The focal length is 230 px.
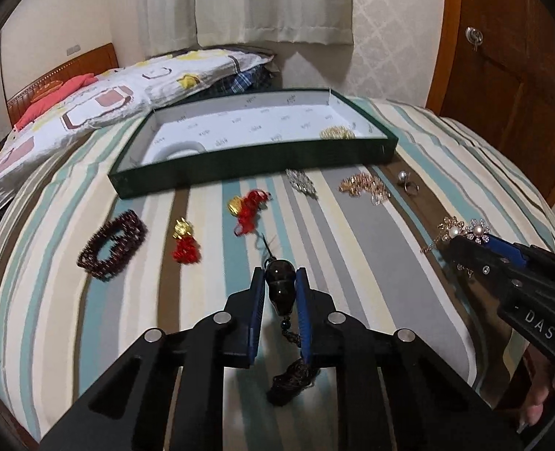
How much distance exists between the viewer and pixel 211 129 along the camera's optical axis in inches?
12.14

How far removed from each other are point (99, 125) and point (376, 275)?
2.363ft

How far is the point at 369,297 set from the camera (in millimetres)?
140

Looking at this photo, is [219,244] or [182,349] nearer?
[182,349]

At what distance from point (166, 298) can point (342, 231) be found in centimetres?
14.5

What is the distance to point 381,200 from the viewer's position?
20.6cm

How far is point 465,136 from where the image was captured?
1.238 feet

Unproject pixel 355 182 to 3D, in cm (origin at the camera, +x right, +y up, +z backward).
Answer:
(8.0, 4.4, -22.0)

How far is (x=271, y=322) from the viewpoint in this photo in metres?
0.131

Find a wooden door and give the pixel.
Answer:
[508,74]

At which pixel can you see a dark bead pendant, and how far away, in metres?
(278, 289), 0.115 metres

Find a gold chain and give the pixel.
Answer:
[365,186]

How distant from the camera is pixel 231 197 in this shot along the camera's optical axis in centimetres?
20.7

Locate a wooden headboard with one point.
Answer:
(60, 72)

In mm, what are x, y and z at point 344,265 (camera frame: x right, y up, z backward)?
(49, -29, -158)

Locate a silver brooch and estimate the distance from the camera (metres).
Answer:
(301, 181), 0.219 metres

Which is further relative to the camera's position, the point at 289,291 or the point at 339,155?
the point at 339,155

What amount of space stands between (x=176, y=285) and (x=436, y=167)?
1.115 ft

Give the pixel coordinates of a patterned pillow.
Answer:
(97, 104)

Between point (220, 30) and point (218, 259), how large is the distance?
1.208 meters

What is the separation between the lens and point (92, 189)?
0.223 meters

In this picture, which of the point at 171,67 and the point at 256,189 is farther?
the point at 171,67

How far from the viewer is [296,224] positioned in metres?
0.185
